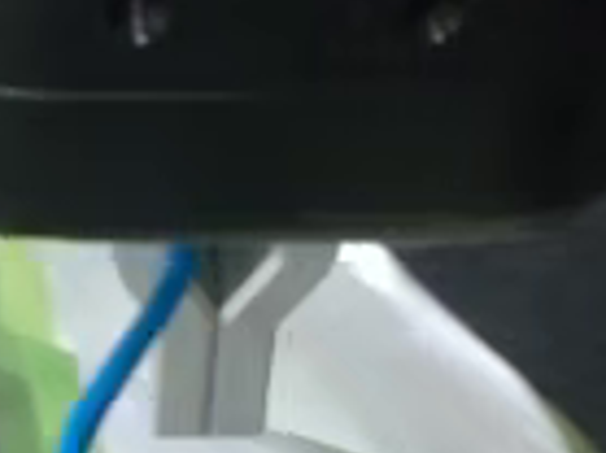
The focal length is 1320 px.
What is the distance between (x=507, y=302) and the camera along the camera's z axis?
2.876 feet

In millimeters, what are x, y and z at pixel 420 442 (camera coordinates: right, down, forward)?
(62, 114, 706)

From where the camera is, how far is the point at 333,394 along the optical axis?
68.8cm

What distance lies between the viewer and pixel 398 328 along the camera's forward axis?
2.717 feet

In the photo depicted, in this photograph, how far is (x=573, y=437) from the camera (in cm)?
84.3

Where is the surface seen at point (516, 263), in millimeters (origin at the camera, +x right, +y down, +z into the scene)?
(134, 25, 872)

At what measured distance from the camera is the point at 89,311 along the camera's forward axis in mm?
590

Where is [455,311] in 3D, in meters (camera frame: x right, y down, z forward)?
(0.099, 0.057, 0.895)

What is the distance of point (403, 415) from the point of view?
720mm

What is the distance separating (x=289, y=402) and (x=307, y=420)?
0.012 m

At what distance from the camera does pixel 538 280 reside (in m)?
0.866

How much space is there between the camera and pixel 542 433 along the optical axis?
0.821 metres

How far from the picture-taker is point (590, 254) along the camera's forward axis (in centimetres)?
84.9
